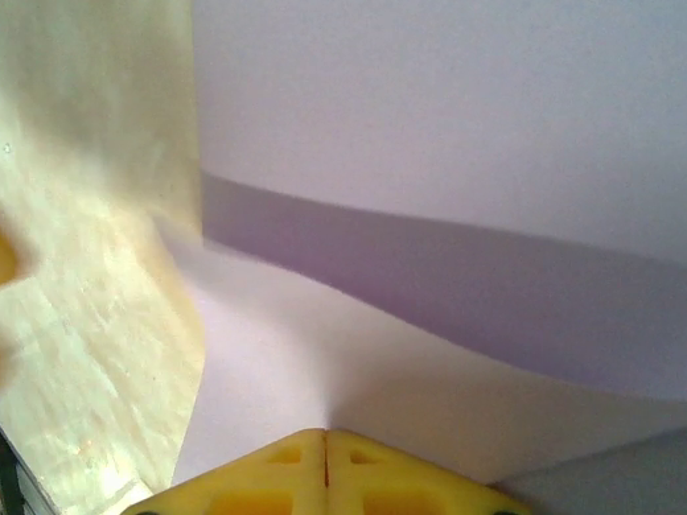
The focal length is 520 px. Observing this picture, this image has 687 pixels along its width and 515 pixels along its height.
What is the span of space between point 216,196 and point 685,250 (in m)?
0.08

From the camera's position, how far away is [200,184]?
0.339ft

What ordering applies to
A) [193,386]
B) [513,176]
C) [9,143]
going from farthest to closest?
[9,143], [193,386], [513,176]

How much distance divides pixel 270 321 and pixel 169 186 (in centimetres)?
3.9

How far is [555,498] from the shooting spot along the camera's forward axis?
6.7 cm

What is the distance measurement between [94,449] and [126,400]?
4.8 cm

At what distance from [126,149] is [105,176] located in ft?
0.05

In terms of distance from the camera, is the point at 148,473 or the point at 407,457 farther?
the point at 148,473

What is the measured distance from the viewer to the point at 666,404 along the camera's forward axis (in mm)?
56

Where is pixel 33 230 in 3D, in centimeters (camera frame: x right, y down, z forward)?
(-10.9, -1.0, 17.7)

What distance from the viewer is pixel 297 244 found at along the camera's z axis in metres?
0.09

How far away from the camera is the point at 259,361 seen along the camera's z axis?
0.10 metres

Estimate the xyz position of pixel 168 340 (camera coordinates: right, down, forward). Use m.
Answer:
(-0.044, 0.021, 0.128)

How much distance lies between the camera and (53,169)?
6.02 inches

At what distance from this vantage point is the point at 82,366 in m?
0.17

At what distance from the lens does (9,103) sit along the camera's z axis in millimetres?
166

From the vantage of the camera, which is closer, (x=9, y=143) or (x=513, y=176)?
(x=513, y=176)
